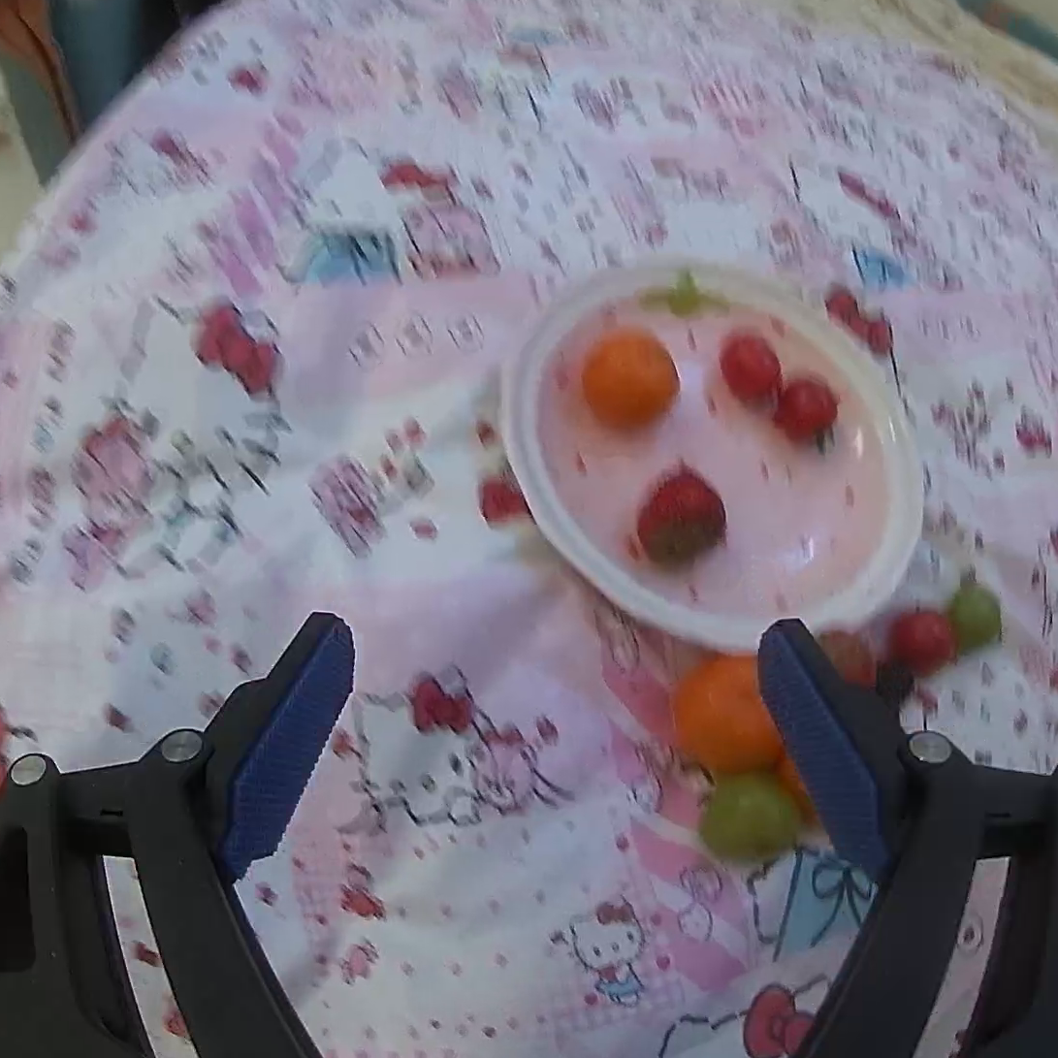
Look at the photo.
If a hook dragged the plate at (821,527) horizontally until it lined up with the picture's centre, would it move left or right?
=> Left
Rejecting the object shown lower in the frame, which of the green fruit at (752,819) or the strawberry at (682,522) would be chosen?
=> The strawberry
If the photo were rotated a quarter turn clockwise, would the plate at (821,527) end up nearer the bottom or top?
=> Bottom
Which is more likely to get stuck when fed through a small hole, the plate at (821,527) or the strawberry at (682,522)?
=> The plate
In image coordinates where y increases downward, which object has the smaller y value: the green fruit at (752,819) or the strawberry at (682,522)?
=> The strawberry
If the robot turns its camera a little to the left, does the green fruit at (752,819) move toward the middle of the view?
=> No
